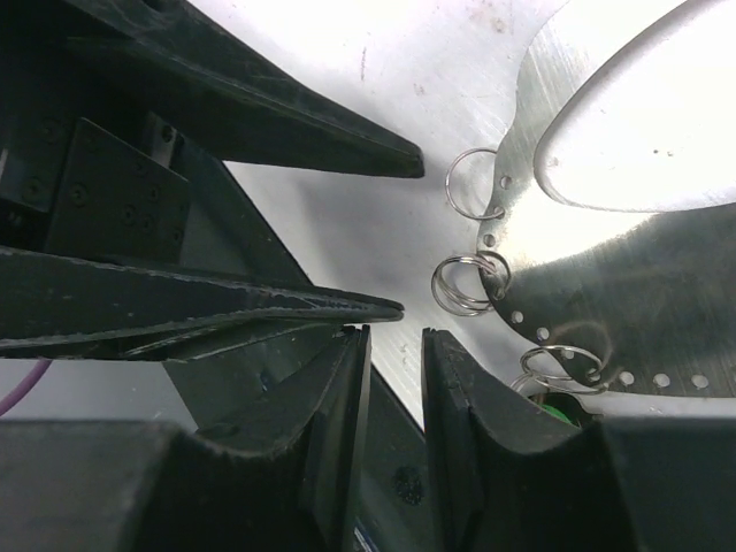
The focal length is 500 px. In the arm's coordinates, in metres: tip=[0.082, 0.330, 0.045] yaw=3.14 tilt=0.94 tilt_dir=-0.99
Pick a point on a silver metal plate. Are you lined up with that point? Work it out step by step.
Silver metal plate: pixel (728, 299)
Spot straight below the gripper: (460, 315)
Gap right in the image ≈ 0.081 m
Gap up in the image ≈ 0.014 m
Image right, in the arm's axes = (cos(yaw), sin(yaw)) = (cos(3.14), sin(3.14)) = (-1.000, 0.002)
Image up, in the arm's axes = (-sin(yaw), cos(yaw)) = (-0.002, -1.000)
Move = gap right * image right + gap up * image up = 0.081 * (-1.000, 0.002) + 0.014 * (-0.002, -1.000) = (-0.081, -0.014) m
Target = tip + move = (0.082, 0.330) + (-0.081, -0.014) = (0.001, 0.316) m
Length of the move = sqrt((-0.081)^2 + (-0.014)^2) = 0.082 m
Lined up (within 0.02 m)? 0.082 >= 0.02, so no
